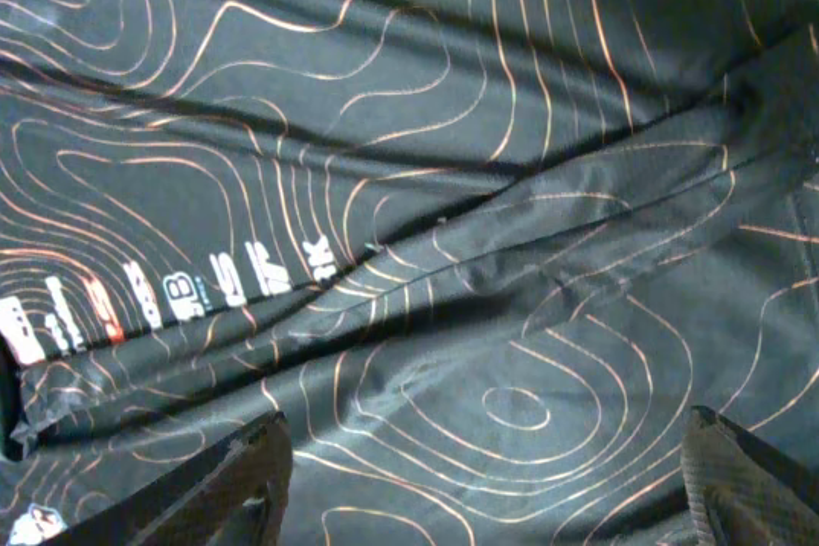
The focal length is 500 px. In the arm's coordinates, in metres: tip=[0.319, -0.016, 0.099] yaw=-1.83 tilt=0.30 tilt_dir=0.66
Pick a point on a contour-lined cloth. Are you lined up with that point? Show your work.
Contour-lined cloth: pixel (517, 302)
Going straight down, the gripper lands at: (549, 291)
Error right in the image ≈ -0.013 m
Error up in the image ≈ -0.006 m
Image right, in the arm's axes = (cos(yaw), sin(yaw)) = (cos(-1.83), sin(-1.83)) = (-0.256, -0.967)
Image up, in the arm's axes = (-sin(yaw), cos(yaw)) = (0.967, -0.256)
Move = error right · image right + error up · image up = -0.013 · (-0.256, -0.967) + (-0.006) · (0.967, -0.256) = (-0.002, 0.014) m
Target = tip + move = (0.319, -0.016) + (-0.002, 0.014) = (0.317, -0.002) m
Distance to move = √((-0.002)² + 0.014²) = 0.014 m
Lined up (within 0.02 m)? 0.014 < 0.02, so yes
